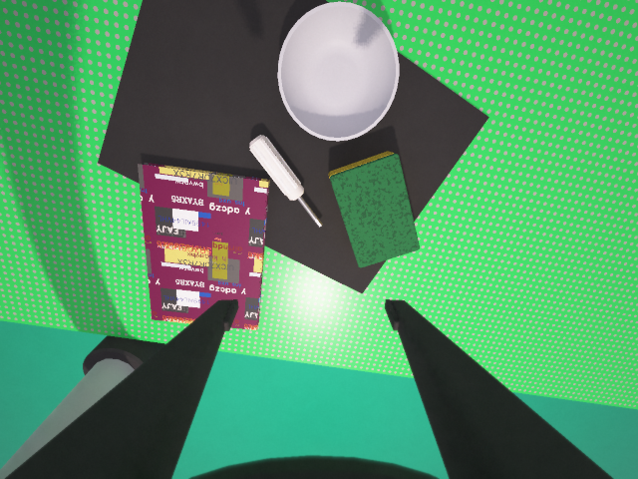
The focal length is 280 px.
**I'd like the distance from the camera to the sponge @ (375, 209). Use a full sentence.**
The distance between the lens and the sponge @ (375, 209) is 295 millimetres.

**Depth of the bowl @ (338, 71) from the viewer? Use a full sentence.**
From the viewpoint of this photo, the bowl @ (338, 71) is 275 millimetres away.

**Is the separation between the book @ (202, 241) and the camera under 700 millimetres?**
yes

